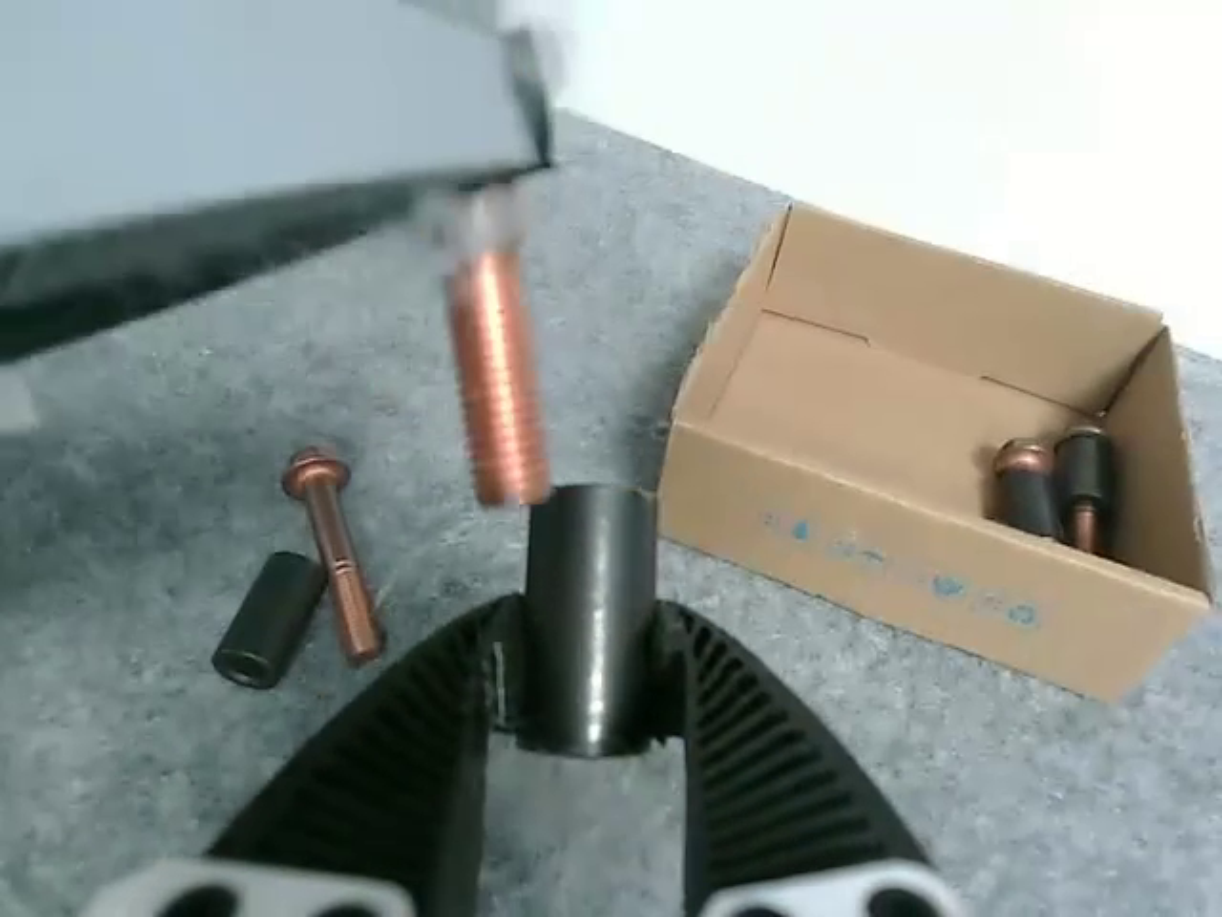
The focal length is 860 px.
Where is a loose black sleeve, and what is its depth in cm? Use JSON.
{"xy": [268, 616], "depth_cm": 23.0}
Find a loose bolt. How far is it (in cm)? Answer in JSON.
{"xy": [337, 556], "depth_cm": 25.1}
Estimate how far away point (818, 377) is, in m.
0.358
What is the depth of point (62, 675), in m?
0.223
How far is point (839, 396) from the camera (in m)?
0.350
